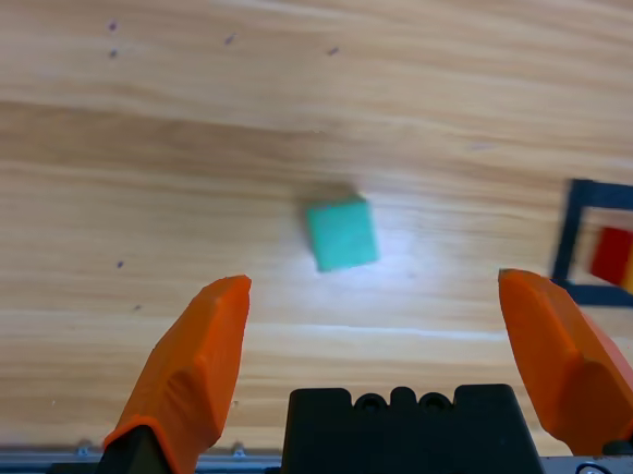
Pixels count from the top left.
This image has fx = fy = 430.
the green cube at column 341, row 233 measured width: 4 centimeters
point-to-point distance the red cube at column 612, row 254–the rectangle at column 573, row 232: 3 centimeters
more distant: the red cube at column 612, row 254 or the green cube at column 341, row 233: The red cube
